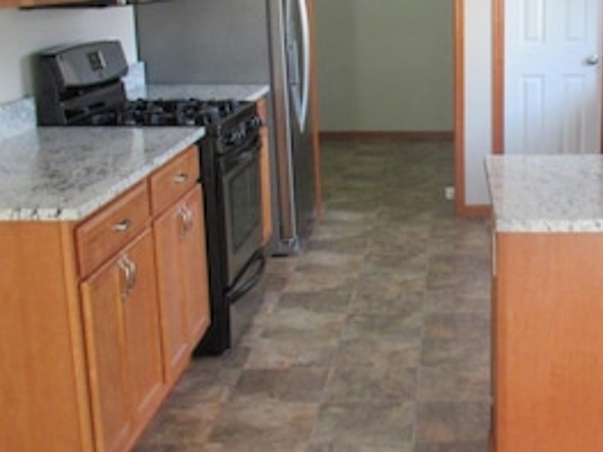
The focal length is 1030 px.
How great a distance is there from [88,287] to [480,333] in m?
1.92

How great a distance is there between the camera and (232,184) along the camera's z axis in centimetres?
436

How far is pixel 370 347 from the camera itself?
4.20 metres

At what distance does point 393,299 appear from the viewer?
479cm

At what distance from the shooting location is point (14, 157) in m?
3.49

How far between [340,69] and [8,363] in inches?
249

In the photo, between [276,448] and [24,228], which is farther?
[276,448]

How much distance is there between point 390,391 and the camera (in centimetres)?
376

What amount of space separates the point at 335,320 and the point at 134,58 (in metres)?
1.80

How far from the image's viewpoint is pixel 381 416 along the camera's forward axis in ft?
11.7

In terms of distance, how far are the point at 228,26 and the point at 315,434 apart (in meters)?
2.58

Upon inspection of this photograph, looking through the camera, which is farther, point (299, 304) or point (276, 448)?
point (299, 304)

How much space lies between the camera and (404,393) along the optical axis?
3733 mm

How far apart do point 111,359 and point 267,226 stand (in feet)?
7.44

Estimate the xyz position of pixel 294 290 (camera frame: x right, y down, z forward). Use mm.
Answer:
(-26, 308, 5013)

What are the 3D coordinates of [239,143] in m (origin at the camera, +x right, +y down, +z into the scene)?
(-0.25, -0.35, 4.52)

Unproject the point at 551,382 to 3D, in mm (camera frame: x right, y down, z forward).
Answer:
(656, 412, 2657)

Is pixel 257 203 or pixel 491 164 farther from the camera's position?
pixel 257 203

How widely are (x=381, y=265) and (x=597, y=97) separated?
1.81 metres

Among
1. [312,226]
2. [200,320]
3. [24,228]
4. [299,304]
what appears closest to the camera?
[24,228]

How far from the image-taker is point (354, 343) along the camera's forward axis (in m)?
4.26

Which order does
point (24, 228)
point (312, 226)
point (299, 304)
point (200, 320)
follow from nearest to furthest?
point (24, 228) → point (200, 320) → point (299, 304) → point (312, 226)

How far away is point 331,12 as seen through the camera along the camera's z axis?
8774 mm
